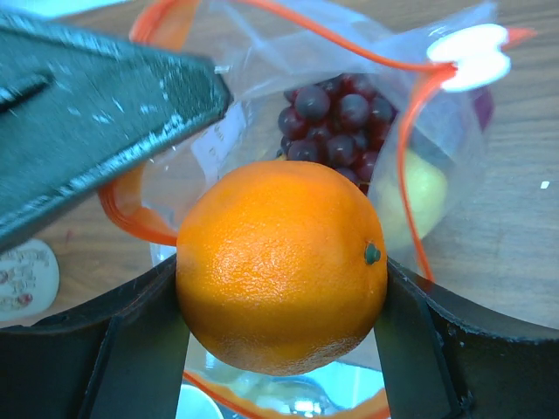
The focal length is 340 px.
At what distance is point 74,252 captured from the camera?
440 millimetres

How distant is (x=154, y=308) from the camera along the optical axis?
0.307 ft

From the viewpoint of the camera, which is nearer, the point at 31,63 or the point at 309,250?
the point at 31,63

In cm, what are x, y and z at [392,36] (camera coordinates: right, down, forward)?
(9.1, -15.4, 29.3)

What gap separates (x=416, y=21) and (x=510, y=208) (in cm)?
17.7

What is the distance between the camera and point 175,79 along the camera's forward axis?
7.7cm

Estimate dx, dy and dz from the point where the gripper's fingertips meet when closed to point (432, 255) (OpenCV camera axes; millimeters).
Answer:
(124, 16, 137)

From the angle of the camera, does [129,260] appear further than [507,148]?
Yes

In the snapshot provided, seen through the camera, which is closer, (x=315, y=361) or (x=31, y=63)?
(x=31, y=63)

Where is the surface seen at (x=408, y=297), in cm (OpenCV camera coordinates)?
(3.4, 2.3, 9.6)

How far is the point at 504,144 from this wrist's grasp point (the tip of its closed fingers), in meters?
0.22

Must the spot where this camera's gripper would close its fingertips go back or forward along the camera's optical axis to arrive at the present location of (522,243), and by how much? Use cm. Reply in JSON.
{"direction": "forward", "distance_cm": 11.4}

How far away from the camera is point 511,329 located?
0.06 meters

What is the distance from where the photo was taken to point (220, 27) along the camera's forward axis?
0.37m

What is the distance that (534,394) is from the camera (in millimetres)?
52

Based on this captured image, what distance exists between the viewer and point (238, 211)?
10.1 cm

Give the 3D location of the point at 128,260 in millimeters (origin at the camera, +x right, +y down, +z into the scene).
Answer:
(-187, 54, 406)

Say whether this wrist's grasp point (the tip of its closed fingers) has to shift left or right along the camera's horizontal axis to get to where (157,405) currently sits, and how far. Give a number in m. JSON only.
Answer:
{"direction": "left", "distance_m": 0.035}

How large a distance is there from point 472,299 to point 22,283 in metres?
0.48

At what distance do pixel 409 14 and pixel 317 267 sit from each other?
0.961 ft

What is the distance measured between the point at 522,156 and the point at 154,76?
28.5 centimetres

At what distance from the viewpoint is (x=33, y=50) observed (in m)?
0.07

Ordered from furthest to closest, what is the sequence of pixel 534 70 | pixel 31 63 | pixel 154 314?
1. pixel 534 70
2. pixel 154 314
3. pixel 31 63

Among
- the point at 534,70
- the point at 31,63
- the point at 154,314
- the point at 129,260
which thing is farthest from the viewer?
the point at 129,260

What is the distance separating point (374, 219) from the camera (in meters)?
0.12

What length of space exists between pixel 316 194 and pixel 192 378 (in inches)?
10.04

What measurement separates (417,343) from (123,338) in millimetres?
73
